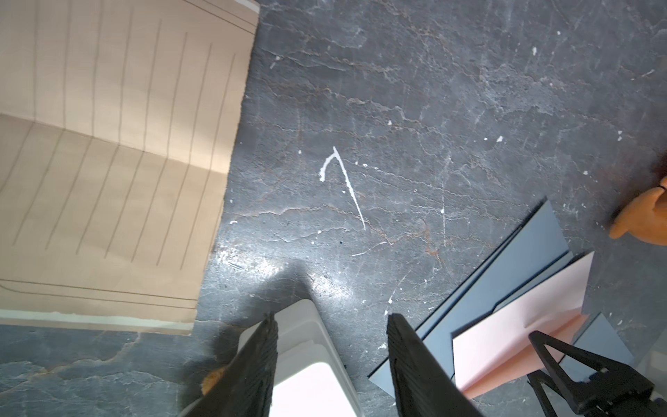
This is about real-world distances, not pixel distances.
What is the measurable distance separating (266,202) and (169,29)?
0.104 metres

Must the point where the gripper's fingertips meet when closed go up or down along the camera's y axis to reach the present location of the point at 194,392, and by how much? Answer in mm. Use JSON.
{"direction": "down", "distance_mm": 97}

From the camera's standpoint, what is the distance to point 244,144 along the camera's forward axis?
5.92 inches

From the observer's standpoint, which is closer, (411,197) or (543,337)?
(411,197)

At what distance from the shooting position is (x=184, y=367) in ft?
0.593

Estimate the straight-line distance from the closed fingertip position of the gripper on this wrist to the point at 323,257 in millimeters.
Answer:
95

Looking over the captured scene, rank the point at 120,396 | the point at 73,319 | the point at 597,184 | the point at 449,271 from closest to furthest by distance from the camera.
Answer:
1. the point at 73,319
2. the point at 120,396
3. the point at 449,271
4. the point at 597,184

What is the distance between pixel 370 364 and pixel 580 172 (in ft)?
0.972

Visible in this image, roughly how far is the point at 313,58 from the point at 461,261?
0.221 m

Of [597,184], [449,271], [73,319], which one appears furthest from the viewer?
[597,184]

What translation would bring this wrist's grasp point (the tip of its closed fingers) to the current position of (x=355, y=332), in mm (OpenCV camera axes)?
(22, 68, 127)

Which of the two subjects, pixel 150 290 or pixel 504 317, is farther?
pixel 504 317

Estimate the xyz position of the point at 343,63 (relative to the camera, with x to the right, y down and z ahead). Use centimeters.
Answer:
(0.7, -8.4, 15.4)

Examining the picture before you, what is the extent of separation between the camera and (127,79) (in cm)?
12.3

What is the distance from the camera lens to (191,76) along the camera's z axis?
0.426 feet

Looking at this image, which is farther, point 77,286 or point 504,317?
point 504,317

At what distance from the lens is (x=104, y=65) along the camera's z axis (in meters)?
0.119

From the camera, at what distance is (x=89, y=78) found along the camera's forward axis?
0.389 feet

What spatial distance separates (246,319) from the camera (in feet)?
0.606

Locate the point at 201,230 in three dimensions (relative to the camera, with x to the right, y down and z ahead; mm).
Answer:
(-80, 17, 141)

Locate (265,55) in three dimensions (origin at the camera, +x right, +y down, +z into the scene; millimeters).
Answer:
(-40, -81, 141)

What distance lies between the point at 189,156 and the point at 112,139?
38 millimetres

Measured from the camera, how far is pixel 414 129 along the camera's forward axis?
0.182 metres

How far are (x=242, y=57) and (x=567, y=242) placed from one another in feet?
1.272

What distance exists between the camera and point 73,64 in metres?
0.116

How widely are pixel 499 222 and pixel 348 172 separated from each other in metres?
0.175

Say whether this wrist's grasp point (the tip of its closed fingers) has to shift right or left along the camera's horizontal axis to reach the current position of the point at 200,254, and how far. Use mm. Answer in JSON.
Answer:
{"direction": "left", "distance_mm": 79}
